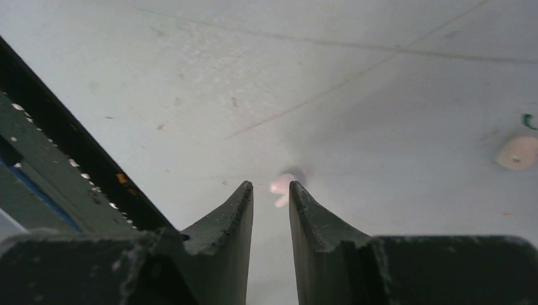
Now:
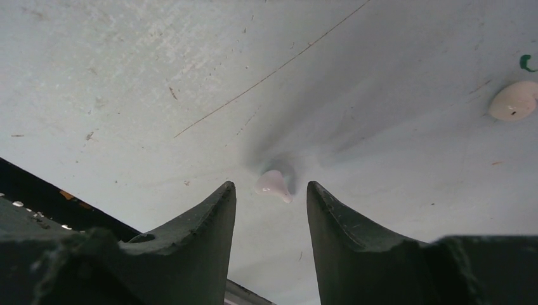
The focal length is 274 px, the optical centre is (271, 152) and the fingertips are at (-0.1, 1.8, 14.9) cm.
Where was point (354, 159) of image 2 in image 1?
[369, 184]
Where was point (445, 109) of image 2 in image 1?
[455, 151]
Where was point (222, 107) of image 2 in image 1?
[269, 120]
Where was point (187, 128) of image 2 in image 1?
[238, 133]
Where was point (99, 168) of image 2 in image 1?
[158, 156]
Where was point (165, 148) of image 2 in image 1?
[215, 147]
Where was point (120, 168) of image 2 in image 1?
[175, 158]
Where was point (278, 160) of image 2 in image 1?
[303, 173]
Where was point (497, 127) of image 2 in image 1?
[503, 174]
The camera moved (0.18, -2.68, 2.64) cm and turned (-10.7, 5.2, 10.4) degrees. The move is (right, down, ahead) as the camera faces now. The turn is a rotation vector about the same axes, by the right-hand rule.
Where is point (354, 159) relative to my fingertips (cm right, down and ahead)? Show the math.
Same point in image 1: (369, 184)
Lens distortion: small
Without the rotation = (369, 184) rotated by (10.7, -5.2, -10.4) degrees = (341, 117)
Parallax in y = 117 - 159 = -42 px
Pixels from centre = 117 - 152 = -35 px
Depth = (focal length · move down - pixels from centre · move ahead) / parallax = (274 · (-2.68) - (-35) · 2.64) / (-42) = (-734.32 - (-92.4)) / (-42) = -641.92 / (-42) = 15.3 cm
Right of the camera = (x - centre x) · depth / focal length = (354 - 271) · 15.3 / 274 = 4.6 cm
Down from the camera = (y - centre y) · depth / focal length = (159 - 152) · 15.3 / 274 = 0.4 cm
Offset = (right, down, depth) - fingertips = (4.6, 0.4, 15.3) - (-0.1, 1.8, 14.9) = (4.7, -1.4, 0.4) cm
Is that point where the fingertips would close? maybe
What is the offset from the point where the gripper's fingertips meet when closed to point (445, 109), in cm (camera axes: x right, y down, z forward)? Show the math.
Same point in image 1: (455, 151)
Lens distortion: small
Without the rotation = (455, 151) rotated by (10.7, -5.2, -10.4) degrees = (418, 70)
Parallax in y = 70 - 109 = -39 px
Pixels from centre = 70 - 152 = -82 px
Depth = (focal length · move down - pixels from centre · move ahead) / parallax = (274 · (-2.68) - (-82) · 2.64) / (-39) = (-734.32 - (-216.48)) / (-39) = -517.84 / (-39) = 13.3 cm
Right of the camera = (x - centre x) · depth / focal length = (445 - 271) · 13.3 / 274 = 8.4 cm
Down from the camera = (y - centre y) · depth / focal length = (109 - 152) · 13.3 / 274 = -2.1 cm
Offset = (right, down, depth) - fingertips = (8.4, -2.1, 13.3) - (-0.1, 1.8, 14.9) = (8.5, -3.9, -1.6) cm
Is that point where the fingertips would close? no
